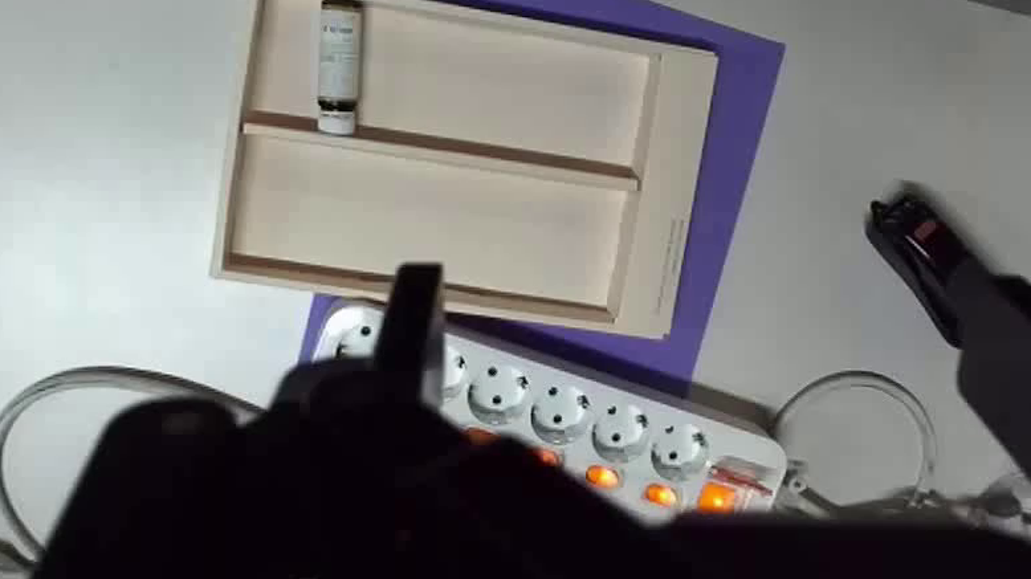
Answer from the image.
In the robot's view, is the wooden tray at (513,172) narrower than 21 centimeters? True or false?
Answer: True
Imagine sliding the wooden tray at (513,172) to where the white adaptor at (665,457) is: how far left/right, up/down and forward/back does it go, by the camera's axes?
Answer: Right 10.0 centimeters, down 18.6 centimeters, forward 2.5 centimeters
